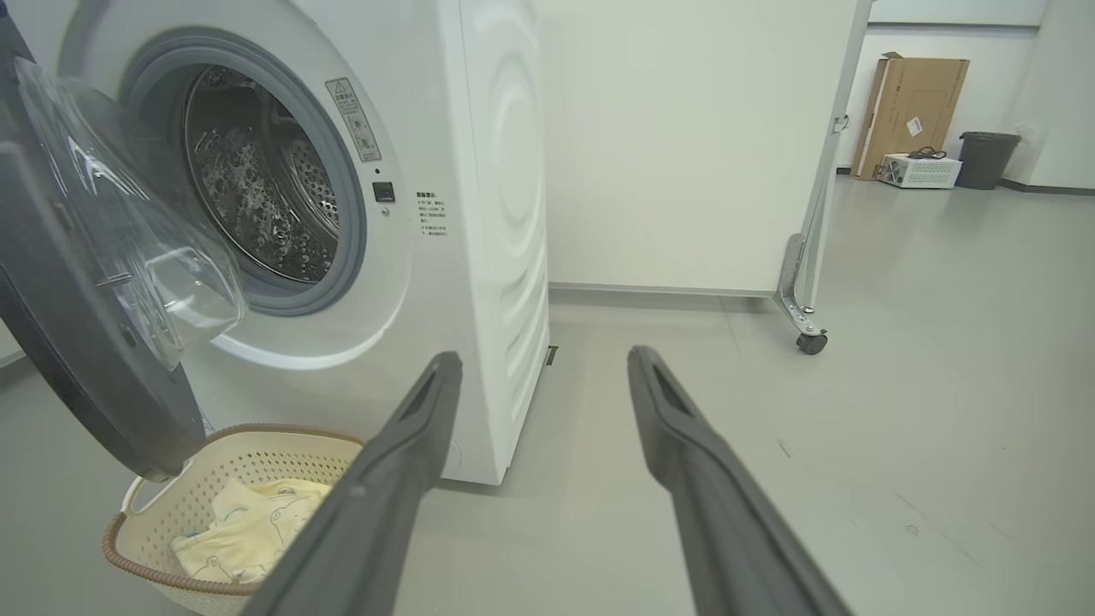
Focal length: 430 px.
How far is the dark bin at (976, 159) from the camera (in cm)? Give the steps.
True span: about 26.1 cm
Edges: (958, 158), (1007, 162)
Span in pixels = sqrt((1007 - 958)^2 + (162 - 158)^2) = 49 px
Distance from the camera = focal length * true span / span in pixels = 430 * 26.1 / 49 = 229.0 cm
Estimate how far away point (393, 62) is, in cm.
38.4
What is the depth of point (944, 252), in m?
1.506
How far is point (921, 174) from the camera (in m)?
2.370
